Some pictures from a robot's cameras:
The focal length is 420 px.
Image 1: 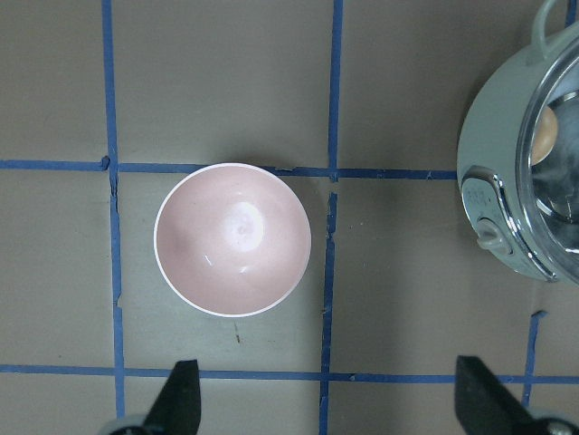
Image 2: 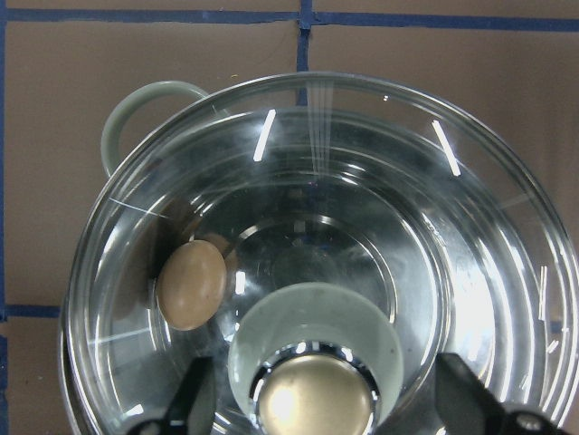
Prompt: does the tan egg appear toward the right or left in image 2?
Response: Left.

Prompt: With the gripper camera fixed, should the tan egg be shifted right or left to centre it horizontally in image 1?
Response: Left.

